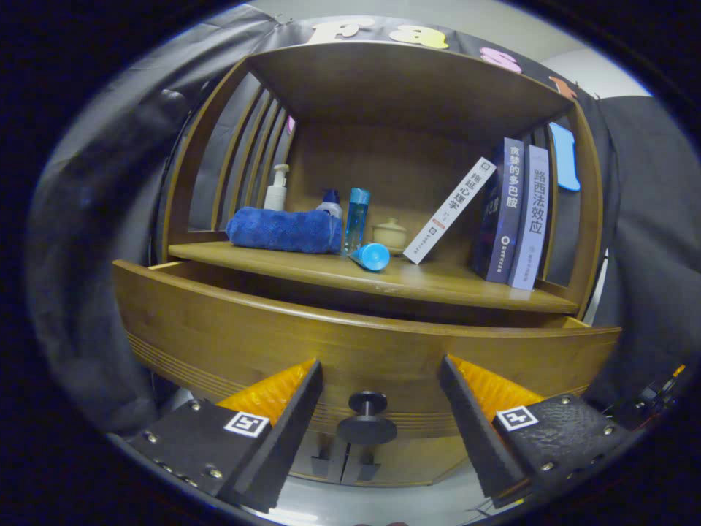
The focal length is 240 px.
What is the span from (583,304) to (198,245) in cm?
51.4

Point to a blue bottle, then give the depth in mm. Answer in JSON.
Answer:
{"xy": [355, 217], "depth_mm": 474}

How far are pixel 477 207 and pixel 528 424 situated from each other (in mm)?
569

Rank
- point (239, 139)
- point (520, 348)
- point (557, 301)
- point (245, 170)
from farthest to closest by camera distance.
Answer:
point (245, 170) > point (239, 139) > point (557, 301) > point (520, 348)

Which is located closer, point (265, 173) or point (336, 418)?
point (336, 418)

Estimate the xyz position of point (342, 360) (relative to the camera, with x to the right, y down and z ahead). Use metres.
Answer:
(-0.007, 0.069, 0.137)

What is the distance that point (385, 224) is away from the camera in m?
0.461

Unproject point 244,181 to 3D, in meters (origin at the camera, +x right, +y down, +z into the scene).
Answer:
(-0.201, -0.173, 0.391)

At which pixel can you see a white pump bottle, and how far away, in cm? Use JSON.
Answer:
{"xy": [277, 188], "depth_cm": 47.6}

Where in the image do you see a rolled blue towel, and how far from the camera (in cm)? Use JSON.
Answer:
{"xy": [285, 229], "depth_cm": 31.9}

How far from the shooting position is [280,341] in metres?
0.141

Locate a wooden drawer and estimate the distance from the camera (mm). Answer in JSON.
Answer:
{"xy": [287, 340], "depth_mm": 140}

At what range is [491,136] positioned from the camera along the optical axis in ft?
1.400

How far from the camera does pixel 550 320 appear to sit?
221 millimetres

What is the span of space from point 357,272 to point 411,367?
0.440ft

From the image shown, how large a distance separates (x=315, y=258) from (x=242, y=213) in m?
0.131

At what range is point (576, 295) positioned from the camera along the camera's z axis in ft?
0.662

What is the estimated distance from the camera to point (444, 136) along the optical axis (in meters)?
0.507

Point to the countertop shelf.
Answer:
[462,281]

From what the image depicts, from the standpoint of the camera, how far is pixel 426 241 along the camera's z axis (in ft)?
1.252

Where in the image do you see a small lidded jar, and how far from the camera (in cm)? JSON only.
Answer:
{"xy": [389, 233], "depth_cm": 44.5}

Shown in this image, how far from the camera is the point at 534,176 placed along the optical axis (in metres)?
0.247

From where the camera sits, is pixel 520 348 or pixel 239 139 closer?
pixel 520 348
